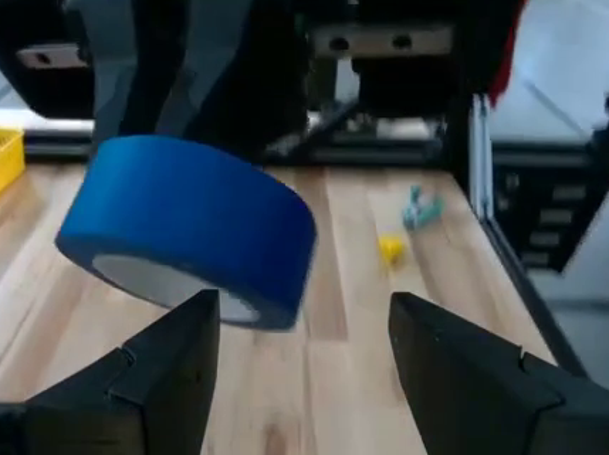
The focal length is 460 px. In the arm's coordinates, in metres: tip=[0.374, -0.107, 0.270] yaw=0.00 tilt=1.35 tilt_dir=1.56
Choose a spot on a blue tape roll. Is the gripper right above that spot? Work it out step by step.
Blue tape roll: at (189, 231)
Where the gripper would land: (308, 321)
Error right in the image ≈ -0.027 m
Error up in the image ≈ -0.003 m
Image right, in the arm's axes = (cos(yaw), sin(yaw)) = (cos(0.00), sin(0.00)) = (1.000, 0.000)
Image up, in the arm's axes = (-sin(yaw), cos(yaw)) = (0.000, 1.000)
Move = error right × image right + error up × image up = -0.027 × (1.000, 0.000) + (-0.003) × (0.000, 1.000) = (-0.027, -0.003) m
New position = tip + move = (0.374, -0.107) + (-0.027, -0.003) = (0.347, -0.110) m
Distance to move = √((-0.027)² + (-0.003)²) = 0.027 m
Lined up (within 0.02 m)? 0.027 ≥ 0.02, so no
